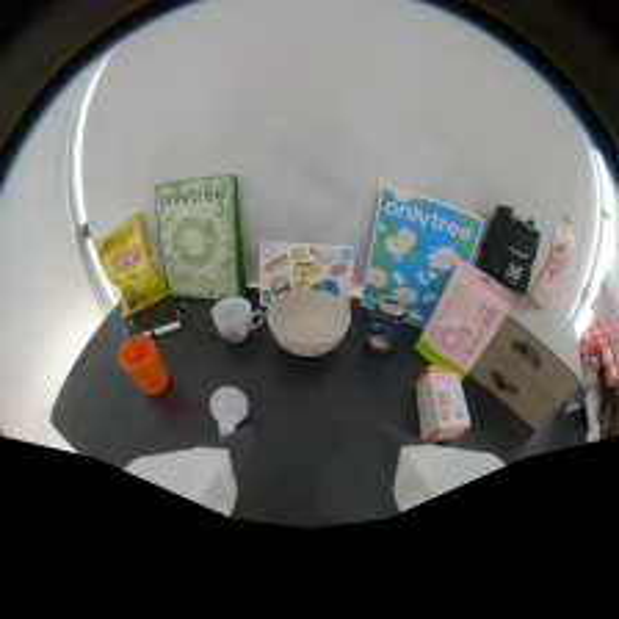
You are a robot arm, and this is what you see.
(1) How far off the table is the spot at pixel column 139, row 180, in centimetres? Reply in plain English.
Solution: Relative to the table, the height of the spot at pixel column 139, row 180 is 31.4 cm.
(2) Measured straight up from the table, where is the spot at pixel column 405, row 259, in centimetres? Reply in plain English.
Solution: The spot at pixel column 405, row 259 is 15.0 cm above the table.
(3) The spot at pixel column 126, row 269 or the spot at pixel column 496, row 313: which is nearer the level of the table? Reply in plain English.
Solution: Of the spot at pixel column 126, row 269 and the spot at pixel column 496, row 313, the spot at pixel column 126, row 269 is lower.
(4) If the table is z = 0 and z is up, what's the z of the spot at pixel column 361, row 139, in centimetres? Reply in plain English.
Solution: Relative to the table, the height of the spot at pixel column 361, row 139 is 37.2 cm.
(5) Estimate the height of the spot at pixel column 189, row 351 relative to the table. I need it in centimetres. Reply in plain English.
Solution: The spot at pixel column 189, row 351 is 0.0 cm above the table.
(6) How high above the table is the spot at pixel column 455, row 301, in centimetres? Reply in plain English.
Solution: Relative to the table, the height of the spot at pixel column 455, row 301 is 13.4 cm.
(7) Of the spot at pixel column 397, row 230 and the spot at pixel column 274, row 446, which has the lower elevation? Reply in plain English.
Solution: The one that's lower is the spot at pixel column 274, row 446.
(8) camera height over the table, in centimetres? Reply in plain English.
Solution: The lens's height over the table is 34.9 cm.
